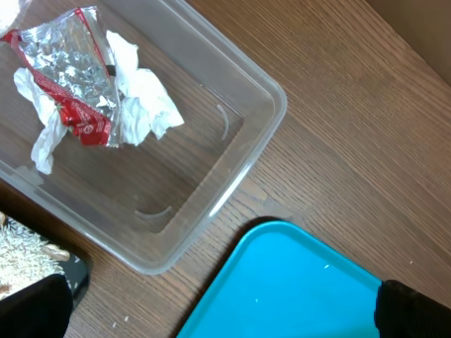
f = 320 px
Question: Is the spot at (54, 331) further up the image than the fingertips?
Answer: No.

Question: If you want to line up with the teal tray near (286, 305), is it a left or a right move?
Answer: Right.

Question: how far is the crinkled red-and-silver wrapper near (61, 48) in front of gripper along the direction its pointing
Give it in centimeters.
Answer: Around 22.0 cm.

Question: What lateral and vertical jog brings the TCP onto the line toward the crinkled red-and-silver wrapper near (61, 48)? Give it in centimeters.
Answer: 13.8 cm to the left; 5.2 cm up.

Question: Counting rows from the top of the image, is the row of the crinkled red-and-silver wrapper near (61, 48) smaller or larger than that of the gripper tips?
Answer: Smaller.

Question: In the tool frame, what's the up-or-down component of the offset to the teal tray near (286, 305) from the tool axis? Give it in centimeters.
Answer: 21.9 cm down.

